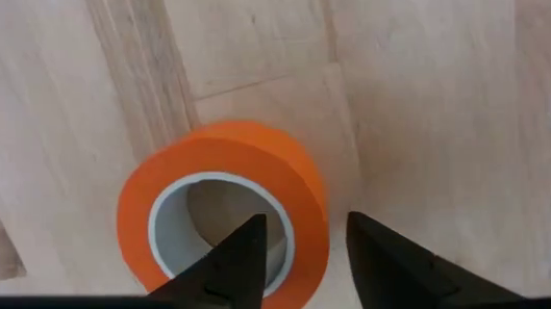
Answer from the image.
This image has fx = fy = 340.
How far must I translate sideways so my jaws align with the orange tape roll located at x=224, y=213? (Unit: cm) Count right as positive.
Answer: -2.7
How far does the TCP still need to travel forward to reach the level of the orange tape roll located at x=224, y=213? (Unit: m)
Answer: 0.007
